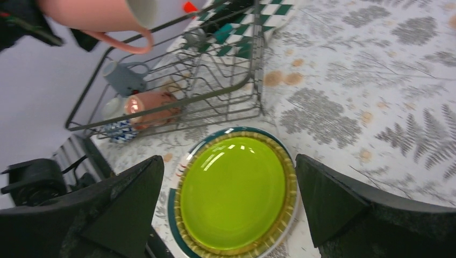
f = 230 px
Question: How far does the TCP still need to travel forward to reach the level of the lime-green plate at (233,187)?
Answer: 6.4 centimeters.

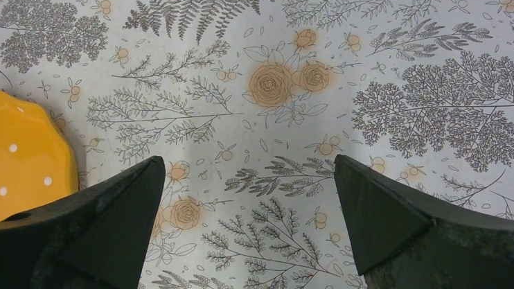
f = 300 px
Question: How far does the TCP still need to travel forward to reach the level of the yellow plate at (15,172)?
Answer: 6.5 centimeters.

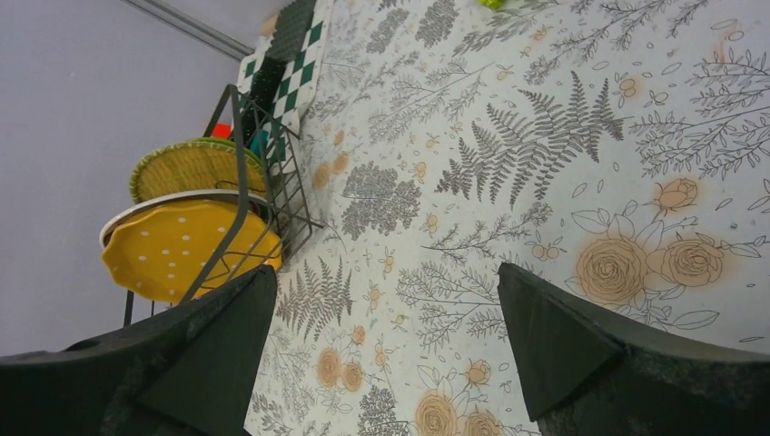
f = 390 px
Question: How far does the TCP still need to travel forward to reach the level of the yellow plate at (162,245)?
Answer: 18.1 centimeters.

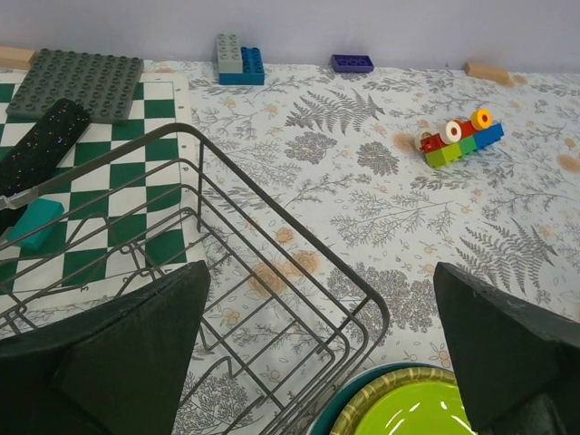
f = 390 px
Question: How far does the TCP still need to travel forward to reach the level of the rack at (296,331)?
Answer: 7.4 centimeters.

